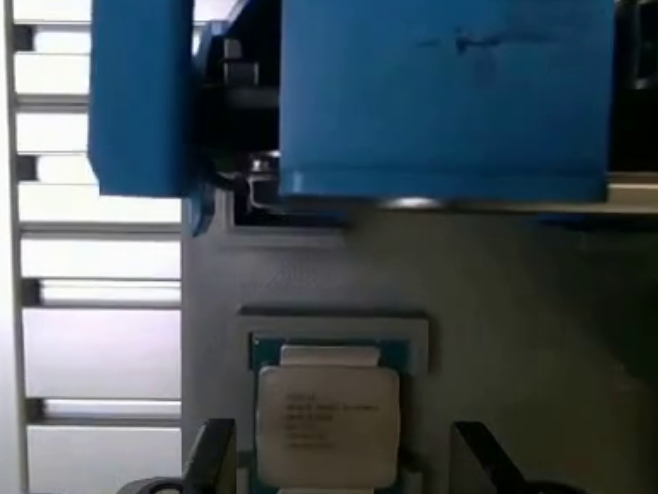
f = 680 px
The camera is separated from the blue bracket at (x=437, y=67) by 5.2 cm.
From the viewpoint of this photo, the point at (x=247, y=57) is 7.2 cm away.
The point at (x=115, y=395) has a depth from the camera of 21.7 cm.
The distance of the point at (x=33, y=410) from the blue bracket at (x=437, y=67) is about 20.9 cm.
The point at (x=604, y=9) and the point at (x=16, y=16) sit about 19.9 cm from each other.
